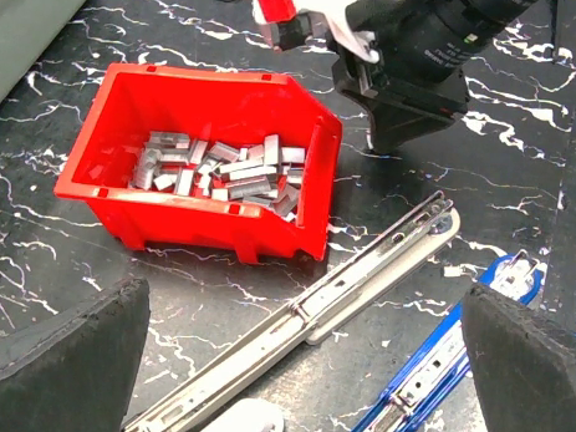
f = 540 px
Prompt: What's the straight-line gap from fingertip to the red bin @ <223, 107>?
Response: Around 30.5 centimeters

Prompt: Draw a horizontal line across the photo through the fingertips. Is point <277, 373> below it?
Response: Yes

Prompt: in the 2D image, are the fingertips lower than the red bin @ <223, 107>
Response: Yes

